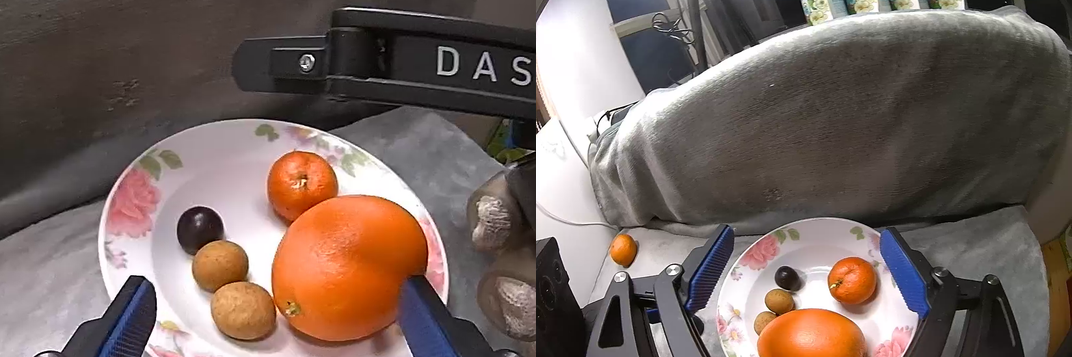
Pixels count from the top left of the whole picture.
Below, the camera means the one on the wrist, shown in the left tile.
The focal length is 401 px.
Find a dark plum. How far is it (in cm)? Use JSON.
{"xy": [200, 229], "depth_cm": 19.8}
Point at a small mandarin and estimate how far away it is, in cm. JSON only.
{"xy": [302, 184], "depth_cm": 21.7}
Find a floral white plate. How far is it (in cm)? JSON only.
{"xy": [219, 147], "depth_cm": 24.3}
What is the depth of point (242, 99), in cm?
25.7
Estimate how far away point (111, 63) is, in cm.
18.6
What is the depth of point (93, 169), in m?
0.222
